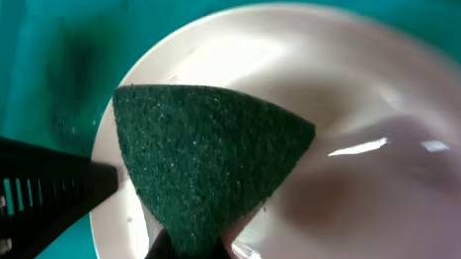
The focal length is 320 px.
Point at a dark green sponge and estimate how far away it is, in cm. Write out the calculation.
Pixel: (215, 144)
Endpoints: (142, 86), (258, 203)
Size in pixels = sqrt((258 - 142)^2 + (203 - 86)^2) = 165 px
Real size ≈ 4.4 cm
Distance = focal length * real size / size in pixels = 320 * 4.4 / 165 = 8.5 cm
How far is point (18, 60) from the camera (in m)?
0.256
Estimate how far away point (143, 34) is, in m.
0.179
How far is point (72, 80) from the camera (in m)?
0.217
